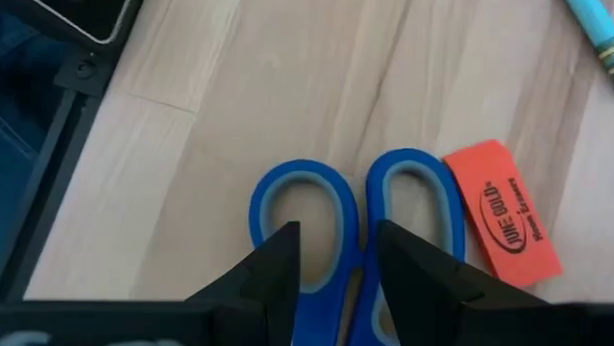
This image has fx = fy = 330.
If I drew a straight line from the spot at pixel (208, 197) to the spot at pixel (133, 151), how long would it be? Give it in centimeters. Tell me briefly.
The spot at pixel (208, 197) and the spot at pixel (133, 151) are 3.9cm apart.
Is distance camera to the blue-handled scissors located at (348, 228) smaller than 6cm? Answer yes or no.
no
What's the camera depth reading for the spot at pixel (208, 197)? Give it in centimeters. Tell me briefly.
Measured from the camera, the spot at pixel (208, 197) is 13.2cm away.
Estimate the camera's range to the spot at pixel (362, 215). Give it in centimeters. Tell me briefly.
In camera coordinates, the spot at pixel (362, 215) has a depth of 12.2cm.
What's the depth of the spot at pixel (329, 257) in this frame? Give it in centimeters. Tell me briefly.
From the viewpoint of this photo, the spot at pixel (329, 257) is 12.2cm away.
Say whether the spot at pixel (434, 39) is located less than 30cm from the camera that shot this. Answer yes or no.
yes
